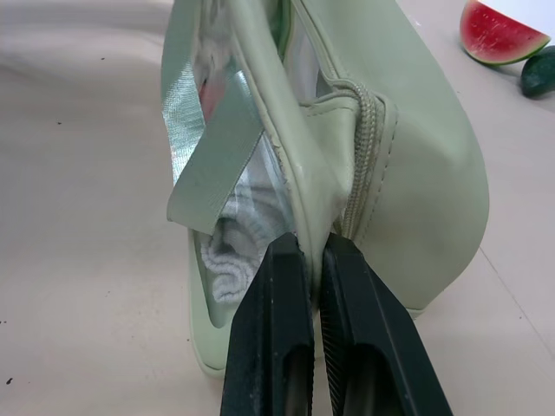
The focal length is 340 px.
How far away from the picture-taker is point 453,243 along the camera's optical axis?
11.4cm

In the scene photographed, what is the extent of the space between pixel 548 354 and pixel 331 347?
0.686 ft

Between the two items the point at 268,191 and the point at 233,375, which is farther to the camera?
the point at 268,191

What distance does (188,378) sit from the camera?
15.9 cm

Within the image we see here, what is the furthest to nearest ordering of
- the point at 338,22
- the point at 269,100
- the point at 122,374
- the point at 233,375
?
1. the point at 122,374
2. the point at 338,22
3. the point at 269,100
4. the point at 233,375

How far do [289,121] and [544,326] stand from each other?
23.1 centimetres

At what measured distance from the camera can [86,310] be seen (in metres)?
0.171

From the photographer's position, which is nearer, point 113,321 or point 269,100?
point 269,100

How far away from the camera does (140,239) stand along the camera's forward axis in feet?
0.658

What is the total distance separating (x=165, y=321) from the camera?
0.174 meters

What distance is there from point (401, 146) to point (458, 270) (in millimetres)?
56

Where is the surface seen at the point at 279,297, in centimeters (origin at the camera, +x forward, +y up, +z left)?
(6.6, -1.7, -0.1)

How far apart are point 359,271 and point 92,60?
32.2 centimetres

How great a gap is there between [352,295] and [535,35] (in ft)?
1.766

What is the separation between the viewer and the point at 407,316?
0.216ft

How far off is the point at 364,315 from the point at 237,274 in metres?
0.090

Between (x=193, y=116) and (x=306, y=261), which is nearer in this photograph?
(x=306, y=261)

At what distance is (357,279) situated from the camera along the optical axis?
2.76 inches

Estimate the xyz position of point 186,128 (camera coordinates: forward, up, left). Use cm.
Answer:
(16.7, 3.9, 4.2)

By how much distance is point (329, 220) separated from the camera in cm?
8.3

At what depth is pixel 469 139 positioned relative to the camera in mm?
108

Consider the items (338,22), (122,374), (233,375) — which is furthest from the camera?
(122,374)

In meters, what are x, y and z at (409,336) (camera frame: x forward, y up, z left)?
(0.063, -0.024, -0.026)
